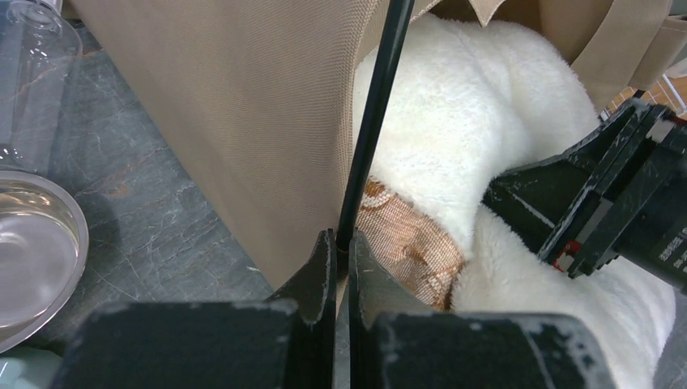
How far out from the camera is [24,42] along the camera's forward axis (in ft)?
1.104

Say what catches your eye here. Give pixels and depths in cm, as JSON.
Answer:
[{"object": "tan wall", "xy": [244, 113], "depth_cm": 16.6}, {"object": "thin black pole", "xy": [372, 138], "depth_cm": 10.2}]

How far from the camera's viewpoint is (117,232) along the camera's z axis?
302 mm

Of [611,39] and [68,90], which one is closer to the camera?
[611,39]

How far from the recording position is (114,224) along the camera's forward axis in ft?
0.994

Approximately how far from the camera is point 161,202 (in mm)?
318

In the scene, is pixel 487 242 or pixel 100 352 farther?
pixel 487 242

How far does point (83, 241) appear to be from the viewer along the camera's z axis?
0.271m

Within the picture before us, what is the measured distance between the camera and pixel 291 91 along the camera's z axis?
0.133 metres

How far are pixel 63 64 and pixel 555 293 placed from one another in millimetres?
455

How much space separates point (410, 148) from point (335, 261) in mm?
87

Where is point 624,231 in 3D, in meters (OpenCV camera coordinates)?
(0.144, 0.019, 0.181)

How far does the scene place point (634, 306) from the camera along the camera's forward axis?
198 millimetres

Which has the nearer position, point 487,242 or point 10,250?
point 487,242

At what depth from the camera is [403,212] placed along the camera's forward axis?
0.178 meters

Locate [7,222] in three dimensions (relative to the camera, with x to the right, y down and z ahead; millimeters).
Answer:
(-277, 22, 281)

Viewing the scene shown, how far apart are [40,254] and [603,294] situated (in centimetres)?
40.3

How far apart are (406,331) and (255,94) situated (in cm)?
14.1
